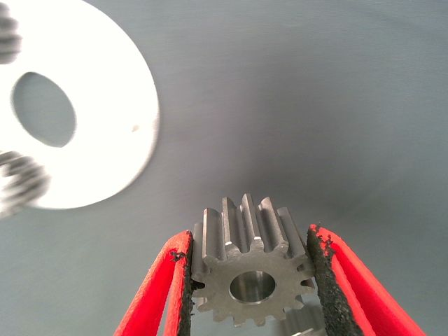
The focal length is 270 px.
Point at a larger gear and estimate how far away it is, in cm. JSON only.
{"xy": [253, 269], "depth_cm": 8.2}
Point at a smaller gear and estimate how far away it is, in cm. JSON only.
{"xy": [24, 180], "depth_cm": 16.4}
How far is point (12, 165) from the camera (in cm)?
16.1
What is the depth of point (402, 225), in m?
0.215
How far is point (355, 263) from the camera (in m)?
0.072
